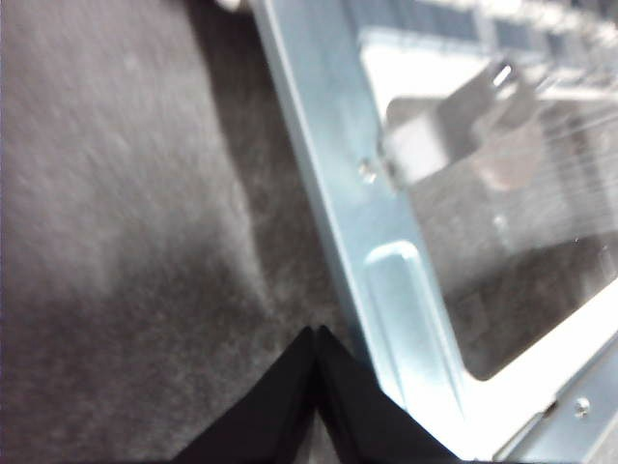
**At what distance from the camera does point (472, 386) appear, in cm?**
12.1 centimetres

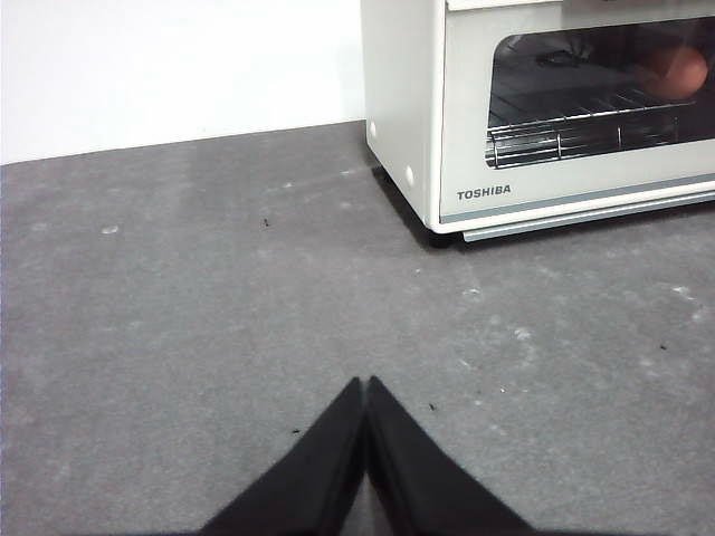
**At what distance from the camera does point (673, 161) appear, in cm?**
39.6 centimetres

